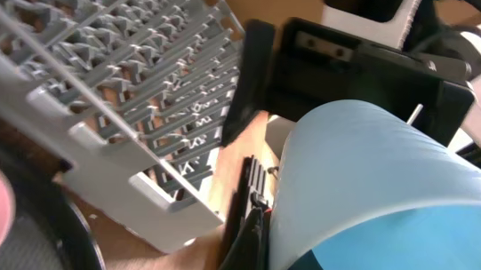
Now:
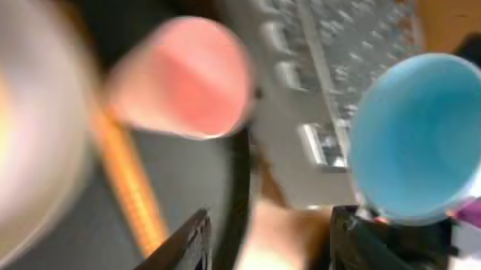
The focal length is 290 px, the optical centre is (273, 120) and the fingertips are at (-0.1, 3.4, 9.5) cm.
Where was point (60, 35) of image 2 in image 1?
out of view
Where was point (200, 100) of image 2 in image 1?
out of view
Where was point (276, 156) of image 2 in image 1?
[121, 217]
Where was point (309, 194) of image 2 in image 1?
[178, 234]
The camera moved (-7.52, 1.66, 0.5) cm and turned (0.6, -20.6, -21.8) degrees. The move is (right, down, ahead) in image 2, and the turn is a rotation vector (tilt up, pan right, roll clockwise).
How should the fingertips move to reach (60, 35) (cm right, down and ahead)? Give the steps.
In image 1: out of view, so can't triangulate
Estimated depth ≈ 17.7 cm
Right of the camera ≈ -13.2 cm
Down from the camera ≈ -5.3 cm
From the fingertips = (right, down, depth) - fingertips = (-13.2, -5.3, 17.7) - (-0.1, 3.4, 9.5) = (-13.1, -8.7, 8.2) cm
Between the fingers? no
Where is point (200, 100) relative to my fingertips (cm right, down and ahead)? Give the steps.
In image 1: out of view, so can't triangulate
Estimated depth ≈ 19.1 cm
Right of the camera = (x - centre x) × depth / focal length = (200 - 273) × 19.1 / 290 = -4.8 cm
Down from the camera = (y - centre y) × depth / focal length = (100 - 120) × 19.1 / 290 = -1.3 cm
From the fingertips = (right, down, depth) - fingertips = (-4.8, -1.3, 19.1) - (-0.1, 3.4, 9.5) = (-4.7, -4.7, 9.6) cm
Between the fingers? no
